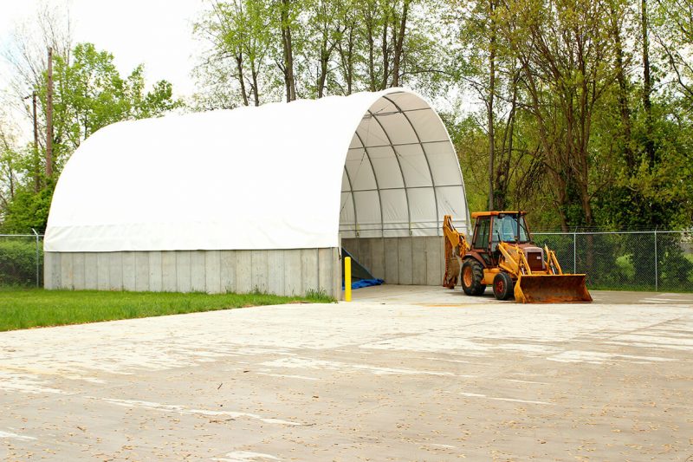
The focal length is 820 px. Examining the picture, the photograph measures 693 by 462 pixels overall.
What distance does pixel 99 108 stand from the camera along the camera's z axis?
46500 millimetres

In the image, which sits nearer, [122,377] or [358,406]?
[358,406]

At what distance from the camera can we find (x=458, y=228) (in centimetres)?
3055

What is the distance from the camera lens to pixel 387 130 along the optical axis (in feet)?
101

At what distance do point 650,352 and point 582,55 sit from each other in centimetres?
1967

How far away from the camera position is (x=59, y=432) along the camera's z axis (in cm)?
668

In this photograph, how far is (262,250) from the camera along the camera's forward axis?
974 inches

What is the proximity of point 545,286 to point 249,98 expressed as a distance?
30.2 metres

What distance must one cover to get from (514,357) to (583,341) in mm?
2443

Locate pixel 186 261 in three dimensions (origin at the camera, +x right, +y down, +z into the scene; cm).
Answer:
(-517, 98, 2656)

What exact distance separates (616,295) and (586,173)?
658 centimetres

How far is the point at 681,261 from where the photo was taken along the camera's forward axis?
2795 centimetres

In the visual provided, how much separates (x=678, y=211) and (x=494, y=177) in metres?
14.5

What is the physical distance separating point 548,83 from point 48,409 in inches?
1105

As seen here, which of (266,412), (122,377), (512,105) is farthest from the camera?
(512,105)

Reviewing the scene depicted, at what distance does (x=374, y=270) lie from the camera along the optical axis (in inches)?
1298

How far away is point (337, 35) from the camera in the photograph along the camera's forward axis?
146ft

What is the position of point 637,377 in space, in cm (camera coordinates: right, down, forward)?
(337, 169, 949)

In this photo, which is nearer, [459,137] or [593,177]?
[593,177]

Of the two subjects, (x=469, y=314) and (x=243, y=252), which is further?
(x=243, y=252)

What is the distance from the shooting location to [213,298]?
2283cm

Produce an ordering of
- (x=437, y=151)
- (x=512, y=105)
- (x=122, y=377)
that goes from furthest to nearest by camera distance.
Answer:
1. (x=512, y=105)
2. (x=437, y=151)
3. (x=122, y=377)

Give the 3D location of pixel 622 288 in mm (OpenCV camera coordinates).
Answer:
(9552, 1979, 28422)
